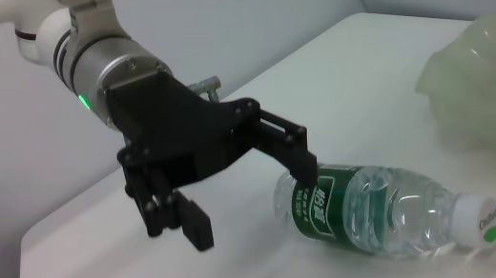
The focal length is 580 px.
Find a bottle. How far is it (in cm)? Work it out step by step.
Position in the image: (391, 210)
Endpoints: (384, 255), (390, 167)
Size in the image = √((390 - 384)² + (255 - 167)²) = 88 px
True size ≈ 6.0 cm
Depth = focal length · true size / size in the image = 580 · 6.0 / 88 = 39.5 cm
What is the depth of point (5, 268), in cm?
81.1
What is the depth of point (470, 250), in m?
0.39
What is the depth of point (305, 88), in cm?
78.0
